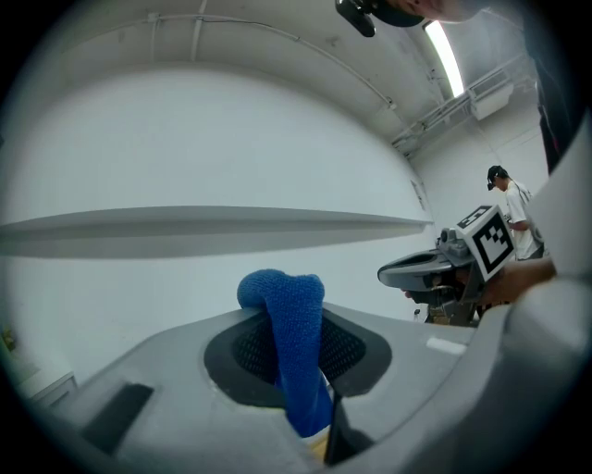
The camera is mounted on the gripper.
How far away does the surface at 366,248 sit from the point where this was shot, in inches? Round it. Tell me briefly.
Maybe 41 inches.

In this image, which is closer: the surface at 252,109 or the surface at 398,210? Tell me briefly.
Looks like the surface at 252,109.

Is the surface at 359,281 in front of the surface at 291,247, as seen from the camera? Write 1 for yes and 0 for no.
0

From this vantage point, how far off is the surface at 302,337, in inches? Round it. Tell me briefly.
I'd say 3 inches.

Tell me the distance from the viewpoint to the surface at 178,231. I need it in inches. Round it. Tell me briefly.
Depth: 20 inches.

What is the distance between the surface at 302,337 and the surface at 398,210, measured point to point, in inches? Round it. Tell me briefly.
Best guess: 62 inches.

